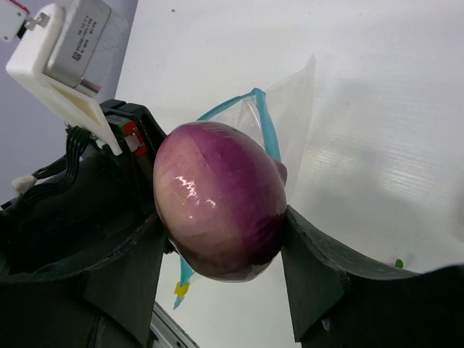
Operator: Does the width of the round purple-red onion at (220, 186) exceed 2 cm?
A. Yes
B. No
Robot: A
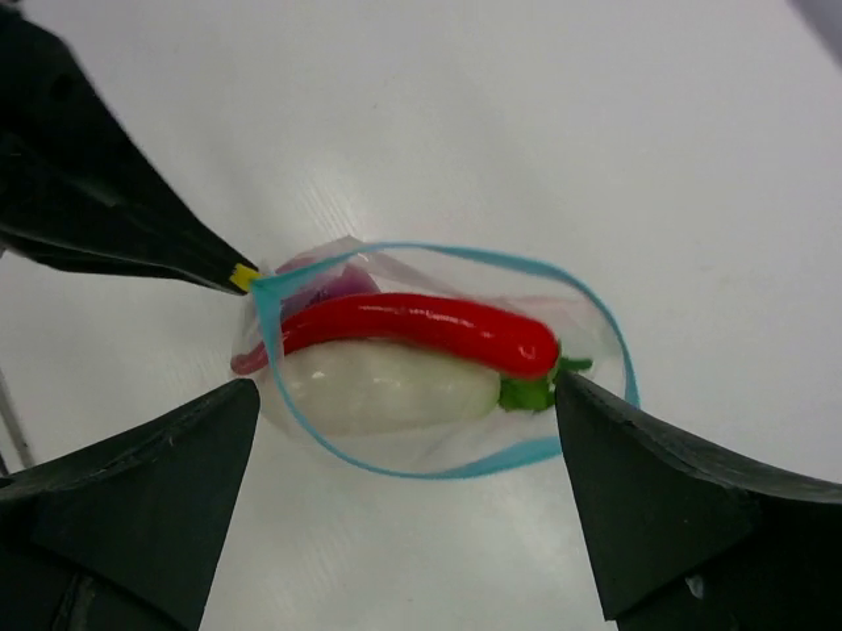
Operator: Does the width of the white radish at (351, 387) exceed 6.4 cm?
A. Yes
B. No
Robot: B
